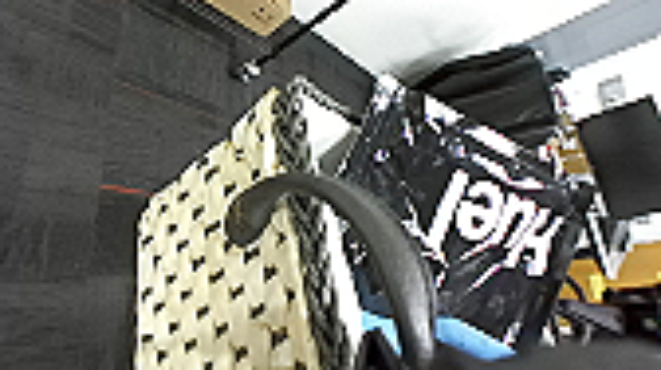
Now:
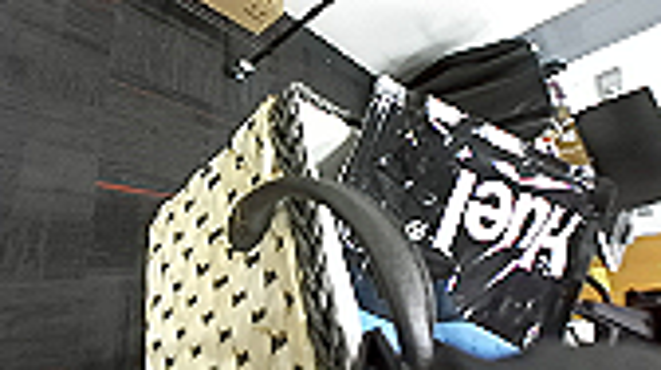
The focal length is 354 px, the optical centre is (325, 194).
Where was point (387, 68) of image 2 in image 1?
[390, 71]
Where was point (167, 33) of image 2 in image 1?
[172, 33]
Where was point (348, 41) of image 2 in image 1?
[353, 45]
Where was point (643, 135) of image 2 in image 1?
[645, 145]
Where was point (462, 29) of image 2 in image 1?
[467, 36]
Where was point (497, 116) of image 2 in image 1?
[501, 123]
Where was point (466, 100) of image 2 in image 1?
[469, 107]
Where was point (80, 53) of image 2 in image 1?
[86, 53]
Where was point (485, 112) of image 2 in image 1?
[489, 119]
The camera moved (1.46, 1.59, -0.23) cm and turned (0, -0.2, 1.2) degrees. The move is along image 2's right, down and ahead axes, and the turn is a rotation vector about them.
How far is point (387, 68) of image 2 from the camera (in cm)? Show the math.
Match in image 1: (390, 71)
Lens distortion: small
Corrected for the turn = (390, 71) rotated by (0, 0.2, -1.2) degrees = (389, 70)
Shift in x = 389 - 387 = 2 px, too small to triangulate
Estimated depth ≈ 209.1 cm
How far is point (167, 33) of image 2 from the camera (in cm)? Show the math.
Match in image 1: (172, 33)
Lens distortion: small
Corrected for the turn = (172, 33) rotated by (0, 0.2, -1.2) degrees = (170, 36)
Shift in x = 170 - 167 = 3 px, too small to triangulate
Estimated depth ≈ 124.0 cm
